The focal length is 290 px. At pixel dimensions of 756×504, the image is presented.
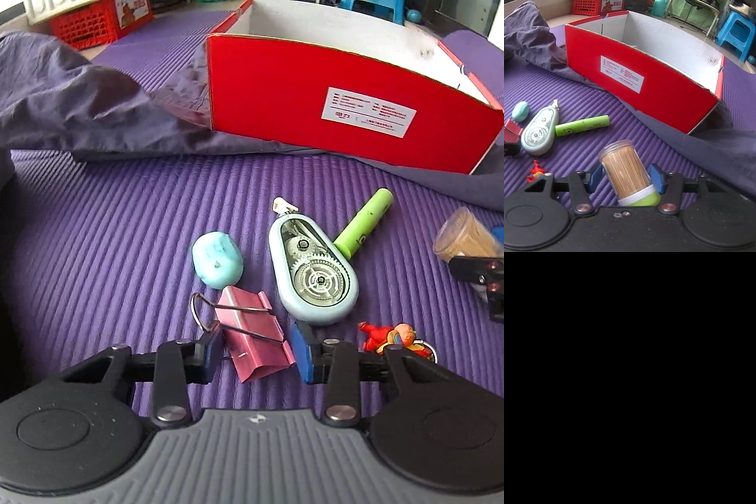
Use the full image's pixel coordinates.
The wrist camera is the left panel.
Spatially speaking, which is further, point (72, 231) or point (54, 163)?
point (54, 163)

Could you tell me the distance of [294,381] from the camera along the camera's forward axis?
0.512 feet

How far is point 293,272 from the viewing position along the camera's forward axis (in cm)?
18.0

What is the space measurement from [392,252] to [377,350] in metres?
0.085

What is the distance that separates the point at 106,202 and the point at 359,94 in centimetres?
23.3

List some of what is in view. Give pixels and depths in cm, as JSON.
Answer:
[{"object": "oval pale-blue correction tape dispenser", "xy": [314, 275], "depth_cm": 18.0}, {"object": "small red-and-orange figurine keychain", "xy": [392, 337], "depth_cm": 15.3}, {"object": "ribbed purple foam mat", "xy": [112, 240], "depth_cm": 20.7}, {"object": "smooth green cylinder", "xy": [364, 225], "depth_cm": 20.2}, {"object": "pink metal binder clip", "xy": [254, 337], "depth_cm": 13.8}, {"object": "red cardboard box", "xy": [337, 104], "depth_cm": 21.5}]

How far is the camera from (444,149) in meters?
0.224

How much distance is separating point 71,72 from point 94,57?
0.456m

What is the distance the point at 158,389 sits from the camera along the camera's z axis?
68mm

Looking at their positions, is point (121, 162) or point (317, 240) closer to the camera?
point (317, 240)

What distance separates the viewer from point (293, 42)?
17.2cm

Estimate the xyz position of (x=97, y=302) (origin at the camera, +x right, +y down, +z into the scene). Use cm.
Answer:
(-10.7, 3.5, 17.9)

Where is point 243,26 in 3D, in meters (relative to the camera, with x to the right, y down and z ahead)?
(-0.011, -0.270, 0.270)

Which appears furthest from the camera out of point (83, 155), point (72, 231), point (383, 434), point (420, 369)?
point (83, 155)

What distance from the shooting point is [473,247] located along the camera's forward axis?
0.163 metres

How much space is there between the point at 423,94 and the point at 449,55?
0.186m

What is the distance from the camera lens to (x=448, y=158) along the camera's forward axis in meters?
0.231

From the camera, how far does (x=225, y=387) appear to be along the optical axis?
0.502ft
